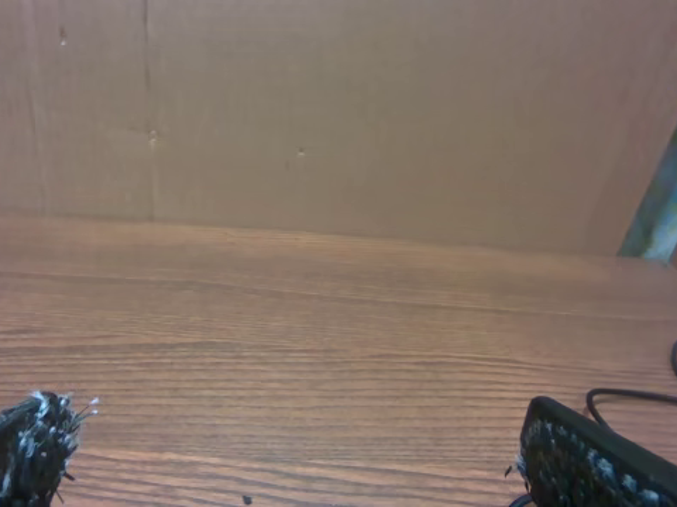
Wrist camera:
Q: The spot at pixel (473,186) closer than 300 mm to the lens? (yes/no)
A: No
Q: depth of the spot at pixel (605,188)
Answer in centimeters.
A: Approximately 65 cm
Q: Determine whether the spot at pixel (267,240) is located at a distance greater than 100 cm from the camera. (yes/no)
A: No
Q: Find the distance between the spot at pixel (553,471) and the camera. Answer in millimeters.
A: Approximately 87 mm
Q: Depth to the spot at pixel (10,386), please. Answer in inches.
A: Approximately 13 in
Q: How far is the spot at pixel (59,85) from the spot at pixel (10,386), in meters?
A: Approximately 0.38 m
